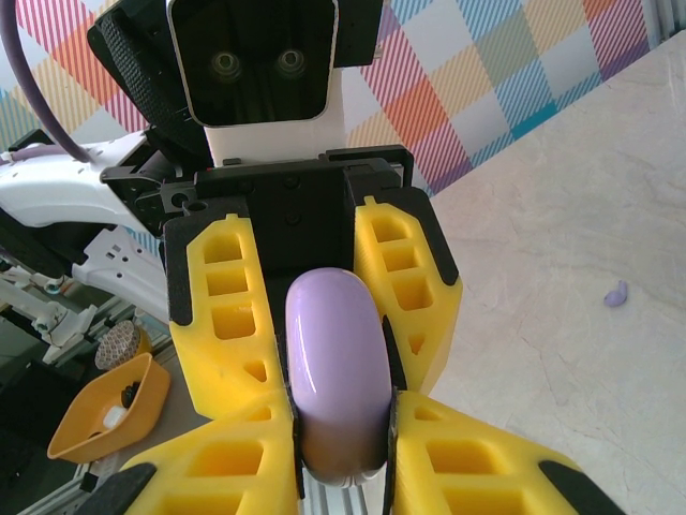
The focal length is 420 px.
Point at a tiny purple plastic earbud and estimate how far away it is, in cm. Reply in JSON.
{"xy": [615, 293], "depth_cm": 42.4}
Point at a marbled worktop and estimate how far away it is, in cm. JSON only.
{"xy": [557, 365], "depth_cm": 41.5}
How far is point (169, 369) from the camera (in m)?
0.85
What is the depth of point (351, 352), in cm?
8.0
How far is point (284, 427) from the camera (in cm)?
7.4
